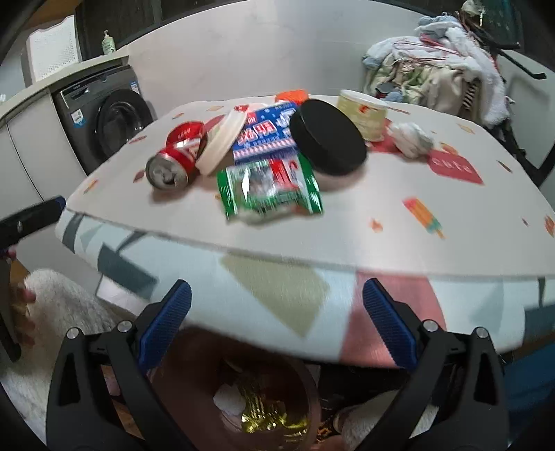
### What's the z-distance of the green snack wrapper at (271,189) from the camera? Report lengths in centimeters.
approximately 18.8 cm

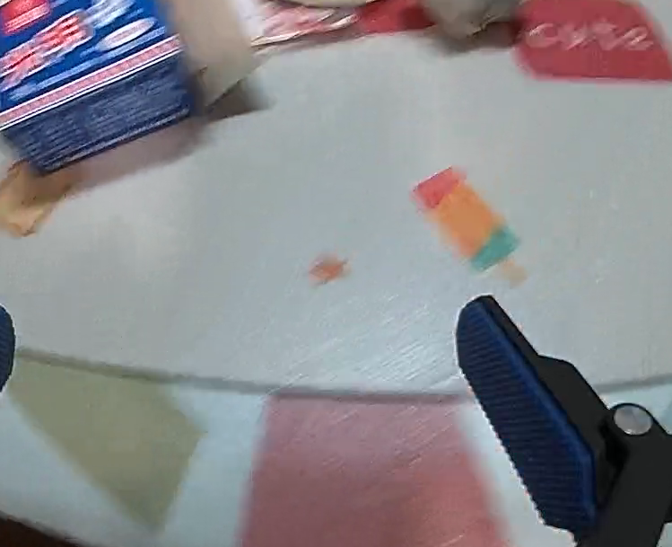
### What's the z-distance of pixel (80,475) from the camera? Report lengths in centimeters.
approximately 16.1 cm

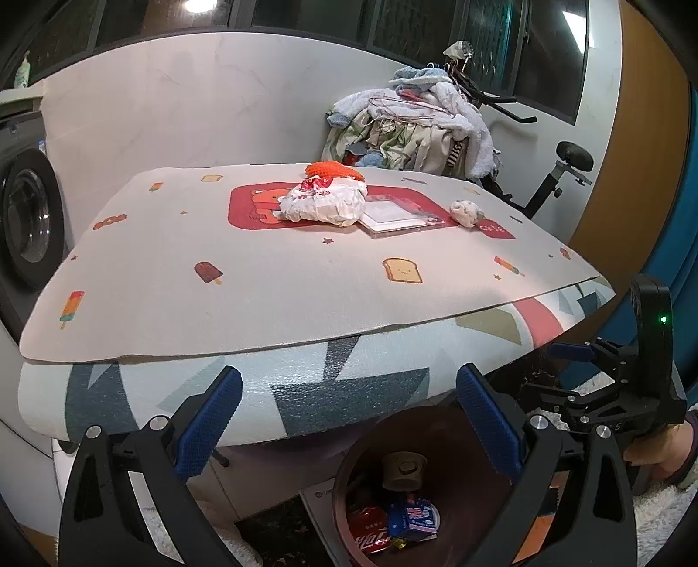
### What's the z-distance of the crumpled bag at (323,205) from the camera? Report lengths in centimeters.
approximately 31.6 cm

